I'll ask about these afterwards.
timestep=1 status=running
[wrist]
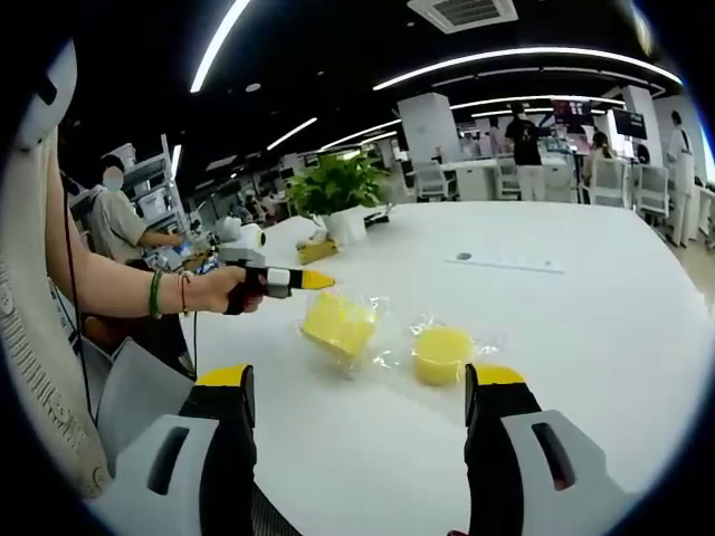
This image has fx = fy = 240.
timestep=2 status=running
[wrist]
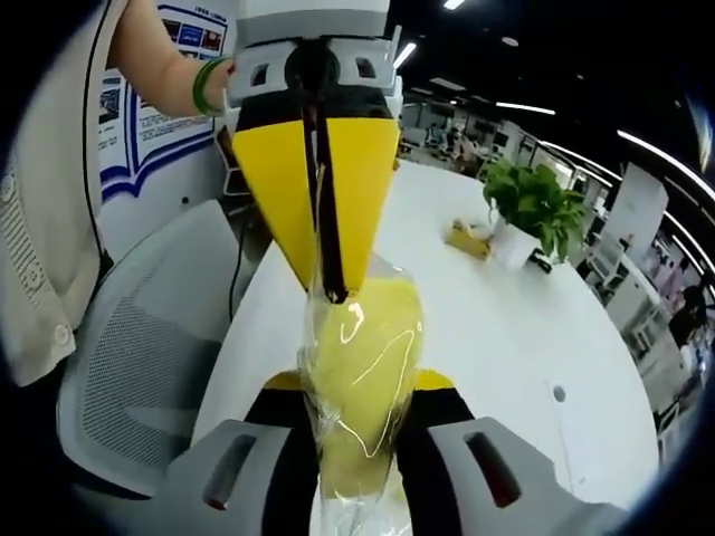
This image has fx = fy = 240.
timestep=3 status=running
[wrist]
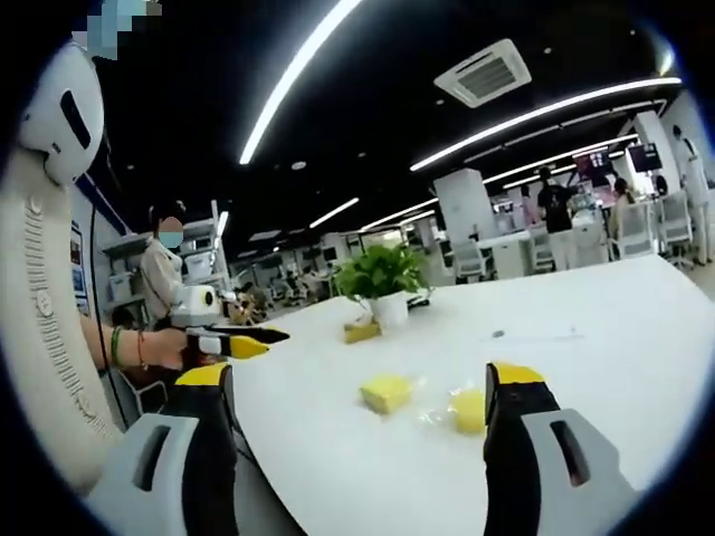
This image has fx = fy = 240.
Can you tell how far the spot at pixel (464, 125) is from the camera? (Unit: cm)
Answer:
290.1 centimeters
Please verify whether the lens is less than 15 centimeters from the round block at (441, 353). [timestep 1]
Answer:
no
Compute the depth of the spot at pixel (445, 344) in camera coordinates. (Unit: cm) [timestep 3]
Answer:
59.2 centimeters
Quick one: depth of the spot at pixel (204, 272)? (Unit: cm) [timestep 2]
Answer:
31.4 centimeters
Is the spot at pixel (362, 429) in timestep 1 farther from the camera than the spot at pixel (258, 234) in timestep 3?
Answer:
no
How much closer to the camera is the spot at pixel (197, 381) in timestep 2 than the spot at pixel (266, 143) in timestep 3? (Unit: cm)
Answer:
231.4 centimeters
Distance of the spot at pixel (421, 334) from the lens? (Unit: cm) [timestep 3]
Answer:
72.4 centimeters
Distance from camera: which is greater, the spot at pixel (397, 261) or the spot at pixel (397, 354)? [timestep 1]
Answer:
the spot at pixel (397, 261)
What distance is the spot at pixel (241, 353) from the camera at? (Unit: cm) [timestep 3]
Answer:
26.8 centimeters
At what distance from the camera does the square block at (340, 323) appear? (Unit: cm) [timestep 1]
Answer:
30.8 centimeters
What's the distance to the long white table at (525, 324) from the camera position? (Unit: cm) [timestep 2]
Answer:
42.7 centimeters
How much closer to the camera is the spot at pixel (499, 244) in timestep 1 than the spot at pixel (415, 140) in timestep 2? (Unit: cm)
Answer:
424.0 centimeters
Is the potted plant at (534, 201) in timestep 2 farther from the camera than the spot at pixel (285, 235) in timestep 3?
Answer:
no
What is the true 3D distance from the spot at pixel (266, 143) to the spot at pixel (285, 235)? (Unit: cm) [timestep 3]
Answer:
325.6 centimeters
